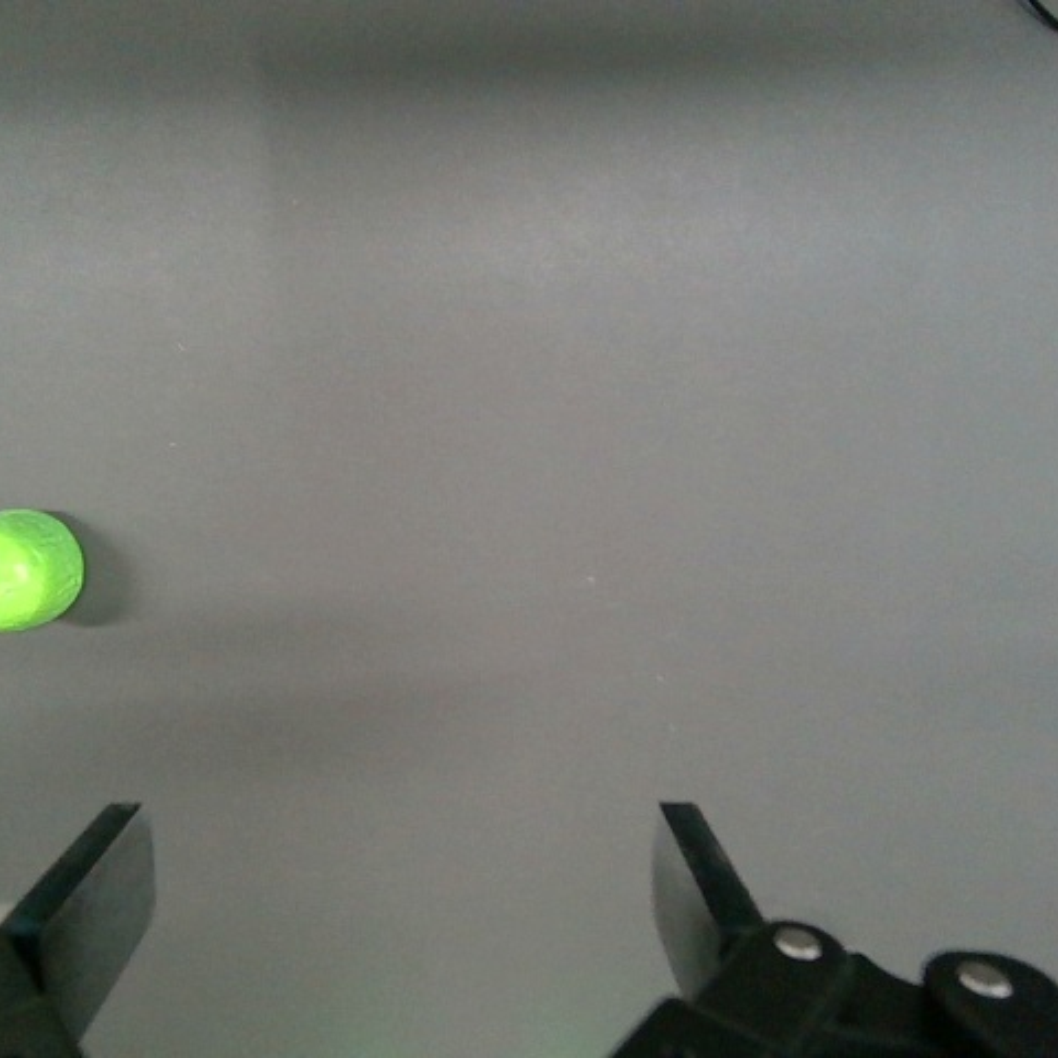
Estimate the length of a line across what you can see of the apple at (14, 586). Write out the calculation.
True size ≈ 7.8 cm
Edge pixels: (14, 510), (14, 631)
Size in pixels = 631 - 510 = 121 px
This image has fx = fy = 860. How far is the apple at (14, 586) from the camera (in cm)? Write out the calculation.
Distance from the camera = focal length × true size / size in pixels = 860 × 7.8 / 121 = 55.4 cm
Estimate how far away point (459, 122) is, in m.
0.523
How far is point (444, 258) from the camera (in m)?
0.539
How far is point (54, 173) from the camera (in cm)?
53.0
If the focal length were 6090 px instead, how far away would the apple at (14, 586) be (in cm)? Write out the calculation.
Distance from the camera = focal length × true size / size in pixels = 6090 × 7.8 / 121 = 392.6 cm
